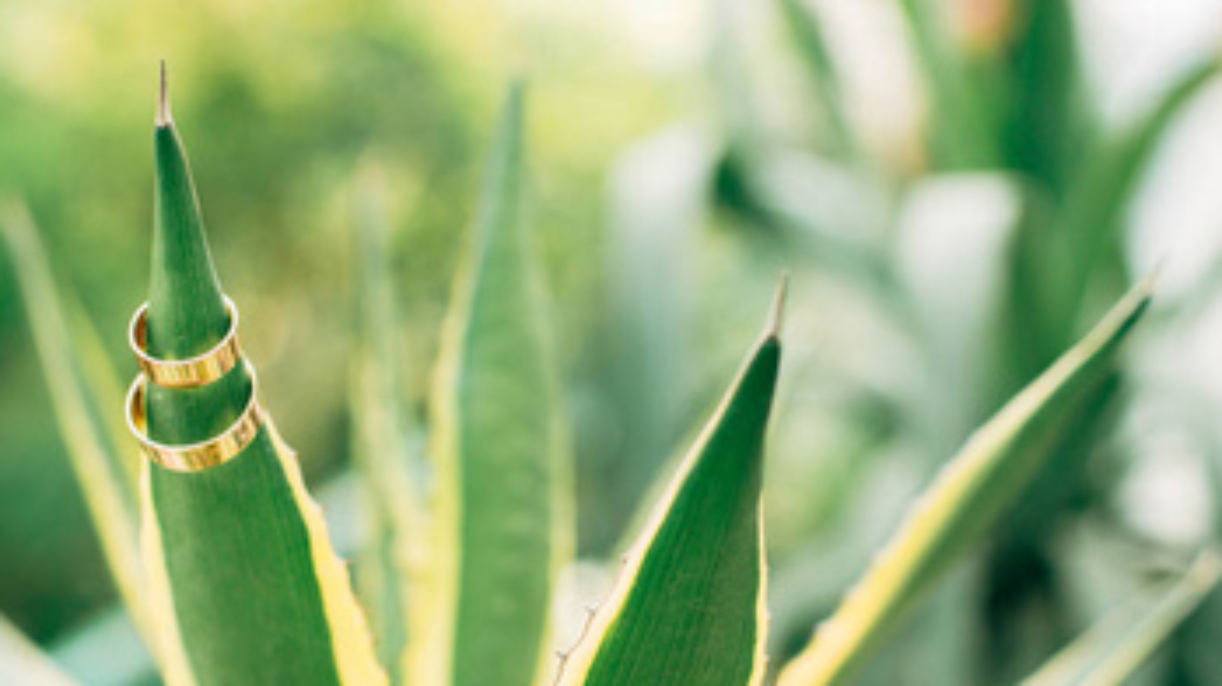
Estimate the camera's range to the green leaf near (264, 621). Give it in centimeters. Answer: About 36.4 centimeters
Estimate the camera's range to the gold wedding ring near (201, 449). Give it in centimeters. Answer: About 33.8 centimeters
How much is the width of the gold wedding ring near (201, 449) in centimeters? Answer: About 2.0 centimeters
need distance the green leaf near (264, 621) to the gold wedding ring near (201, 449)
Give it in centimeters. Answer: About 4.0 centimeters
